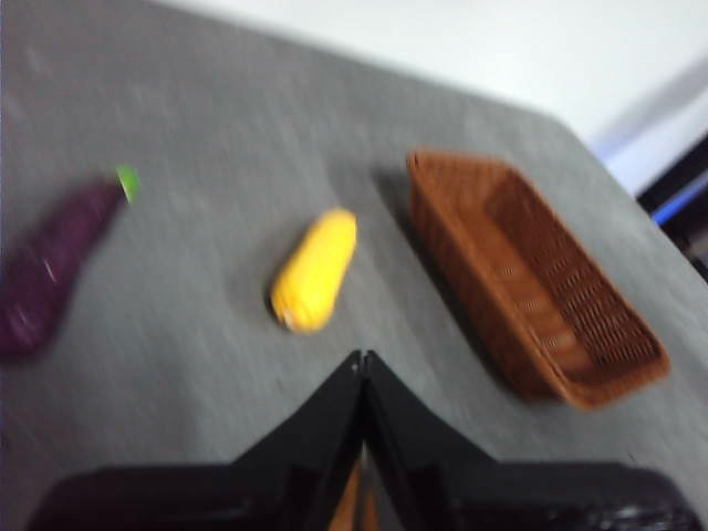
I need the 3D location of the eggplant in the camera's coordinate frame (x right, y down, z forward). What is it in millimetres?
=> (-181, 2, 285)
Using the camera's axis convention (x right, y down, z forward), give the vector in millimetres that goes from the gripper's fingertips to the yellow corn cob.
=> (-40, -11, 227)
